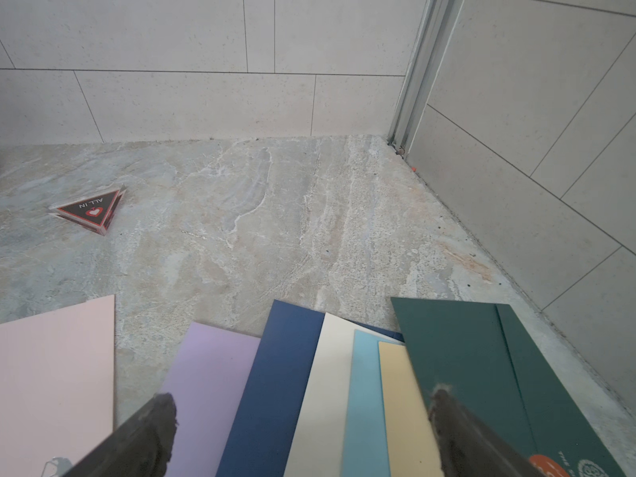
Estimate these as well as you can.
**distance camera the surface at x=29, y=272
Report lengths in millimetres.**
approx. 206mm

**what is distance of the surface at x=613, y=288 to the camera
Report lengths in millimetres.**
approx. 223mm

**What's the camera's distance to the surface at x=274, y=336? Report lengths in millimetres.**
approx. 194mm

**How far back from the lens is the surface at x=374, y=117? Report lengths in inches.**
approx. 18in

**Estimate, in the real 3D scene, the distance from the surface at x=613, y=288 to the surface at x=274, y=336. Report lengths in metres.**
approx. 0.27m

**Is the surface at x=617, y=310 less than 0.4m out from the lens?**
yep

